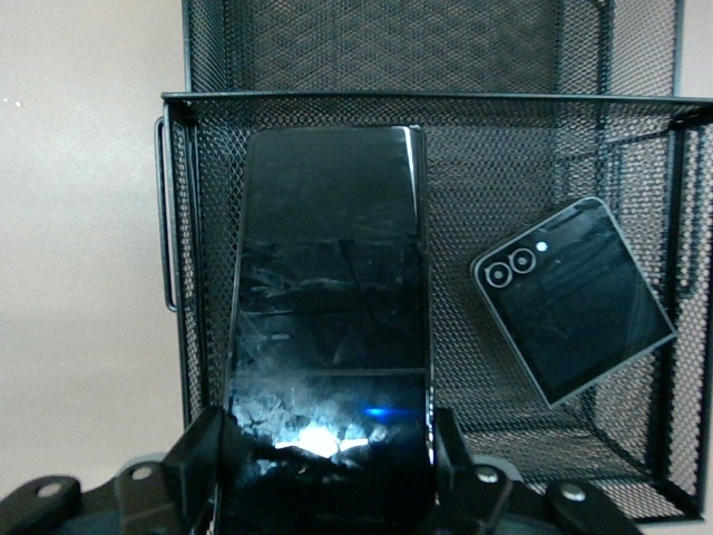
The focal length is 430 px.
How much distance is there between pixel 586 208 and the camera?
0.667 feet

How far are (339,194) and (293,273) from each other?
0.106 feet

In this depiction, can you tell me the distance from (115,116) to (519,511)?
0.354 metres

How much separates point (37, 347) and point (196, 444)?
287 millimetres

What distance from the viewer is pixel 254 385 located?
13.8 centimetres

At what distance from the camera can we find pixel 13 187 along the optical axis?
1.049 ft

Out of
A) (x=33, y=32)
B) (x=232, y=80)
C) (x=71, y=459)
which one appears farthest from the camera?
(x=71, y=459)

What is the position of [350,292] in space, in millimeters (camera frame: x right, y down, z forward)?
(-3, 8, 143)

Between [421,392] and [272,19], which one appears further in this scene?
[272,19]

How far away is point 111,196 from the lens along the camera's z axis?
0.324 metres

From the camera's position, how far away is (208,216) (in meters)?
0.205

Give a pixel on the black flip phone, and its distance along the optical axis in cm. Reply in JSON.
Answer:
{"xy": [573, 301], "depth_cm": 20.6}

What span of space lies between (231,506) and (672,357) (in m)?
0.221

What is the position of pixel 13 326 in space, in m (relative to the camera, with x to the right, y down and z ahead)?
(-0.266, 0.044, 0.328)

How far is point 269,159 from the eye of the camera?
6.17 inches

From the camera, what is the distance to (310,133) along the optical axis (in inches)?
6.23

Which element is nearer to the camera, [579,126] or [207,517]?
[207,517]

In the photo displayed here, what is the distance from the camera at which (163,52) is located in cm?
31.8

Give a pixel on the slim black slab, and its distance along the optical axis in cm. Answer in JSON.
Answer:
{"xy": [330, 334], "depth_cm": 14.0}
